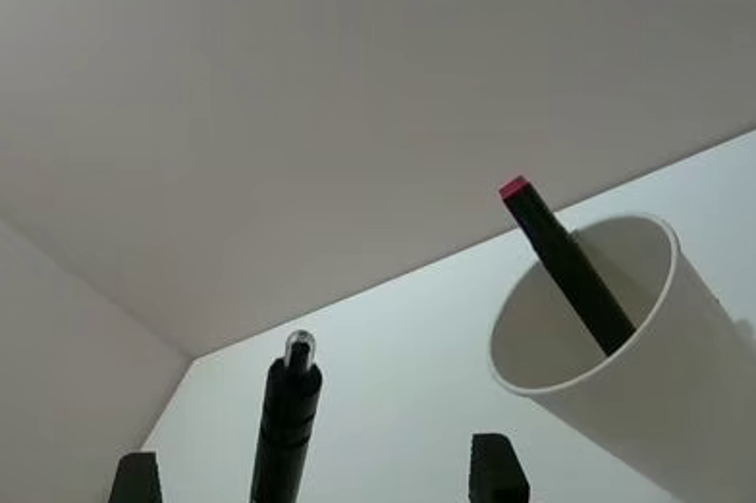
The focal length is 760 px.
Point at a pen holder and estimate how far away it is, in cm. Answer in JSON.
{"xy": [683, 401], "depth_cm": 27.5}
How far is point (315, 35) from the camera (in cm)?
55.2
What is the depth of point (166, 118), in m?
0.686
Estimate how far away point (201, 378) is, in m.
0.941
